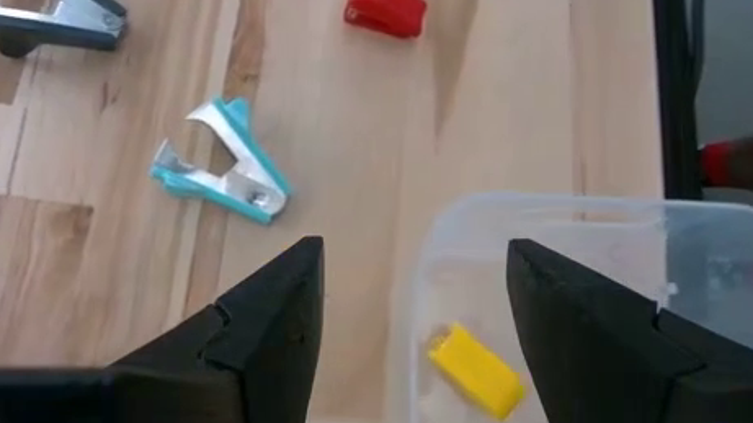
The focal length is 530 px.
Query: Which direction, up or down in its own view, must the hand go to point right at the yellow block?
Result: Down
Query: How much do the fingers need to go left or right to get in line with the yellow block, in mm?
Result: Right by 33 mm
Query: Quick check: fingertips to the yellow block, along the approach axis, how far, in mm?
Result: 77 mm
